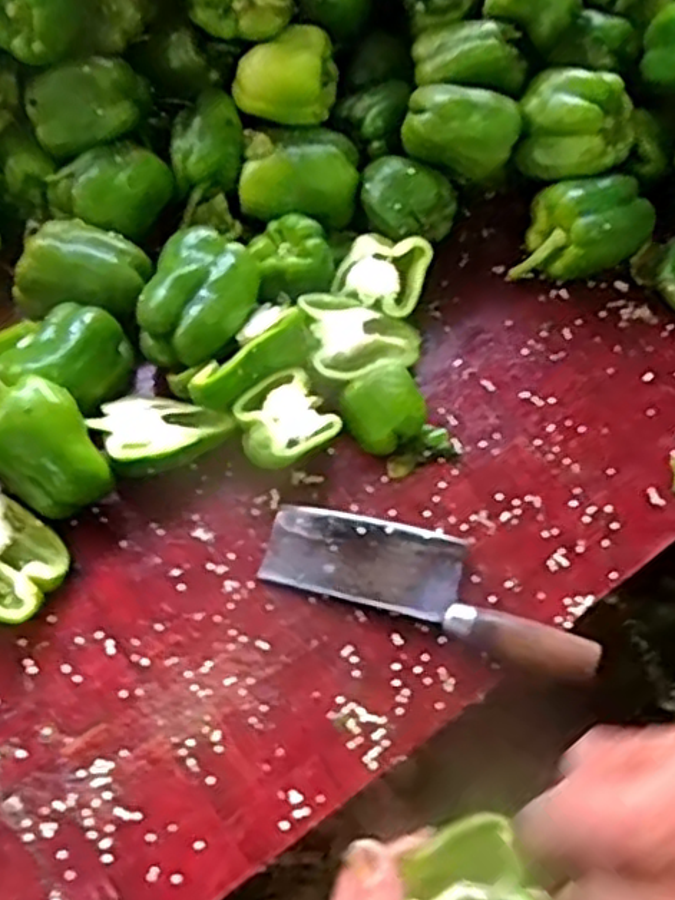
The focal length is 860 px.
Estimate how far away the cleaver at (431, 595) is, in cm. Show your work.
Endpoints: (269, 532), (601, 649)
Physical span ≈ 23.2 cm
Apparent span = √((601 - 269)² + (649 - 532)²) = 352 px
Depth = focal length · physical span / apparent span = 860 · 23.2 / 352 = 56.7 cm
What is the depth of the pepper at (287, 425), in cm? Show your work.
Endpoints: (250, 461), (335, 413)
Physical span ≈ 7.1 cm
Apparent span = √((335 - 250)² + (461 - 413)²) = 98 px
Depth = focal length · physical span / apparent span = 860 · 7.1 / 98 = 62.3 cm
